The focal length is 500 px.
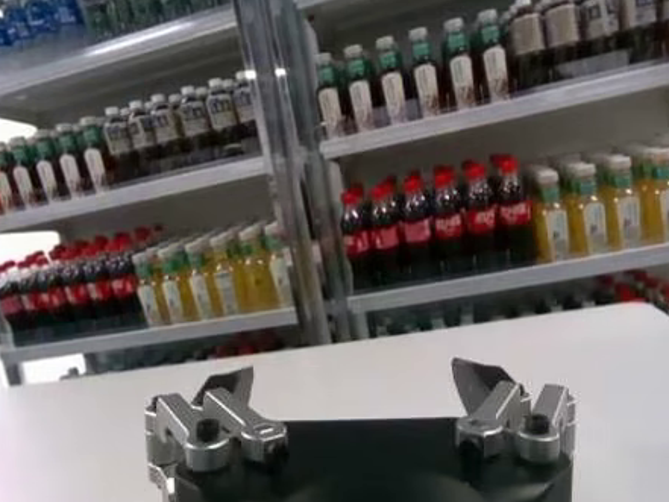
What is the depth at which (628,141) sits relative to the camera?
1317mm

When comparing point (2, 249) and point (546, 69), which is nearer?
point (546, 69)

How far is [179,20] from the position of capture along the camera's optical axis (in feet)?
3.927

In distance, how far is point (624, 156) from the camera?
3.397 ft

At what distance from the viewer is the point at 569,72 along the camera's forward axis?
105.3 centimetres

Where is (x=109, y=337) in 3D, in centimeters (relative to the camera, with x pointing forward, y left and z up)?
(129.4, 57.7, -22.3)

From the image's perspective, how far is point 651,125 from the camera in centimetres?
130.5

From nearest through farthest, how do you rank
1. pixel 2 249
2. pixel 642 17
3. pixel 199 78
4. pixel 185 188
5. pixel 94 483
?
pixel 94 483 → pixel 642 17 → pixel 185 188 → pixel 199 78 → pixel 2 249

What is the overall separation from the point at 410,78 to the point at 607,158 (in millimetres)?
457

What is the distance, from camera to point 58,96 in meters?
1.480

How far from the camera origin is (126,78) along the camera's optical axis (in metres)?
1.430

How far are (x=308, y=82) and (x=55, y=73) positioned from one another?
66.9 cm

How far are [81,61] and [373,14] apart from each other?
74.3 centimetres

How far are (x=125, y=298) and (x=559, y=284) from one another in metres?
1.101

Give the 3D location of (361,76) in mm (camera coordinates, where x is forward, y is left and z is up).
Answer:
(1141, -62, 391)

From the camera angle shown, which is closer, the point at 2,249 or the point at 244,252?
the point at 244,252

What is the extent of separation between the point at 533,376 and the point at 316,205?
839 mm

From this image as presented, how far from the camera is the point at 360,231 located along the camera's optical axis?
3.758 feet

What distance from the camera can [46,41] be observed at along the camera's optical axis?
132.7 cm

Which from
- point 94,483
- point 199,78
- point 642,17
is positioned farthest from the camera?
point 199,78

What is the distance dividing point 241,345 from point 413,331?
0.463m

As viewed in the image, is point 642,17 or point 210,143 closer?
point 642,17

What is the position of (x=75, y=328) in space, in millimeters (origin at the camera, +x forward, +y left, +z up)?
(1350, 695, -208)
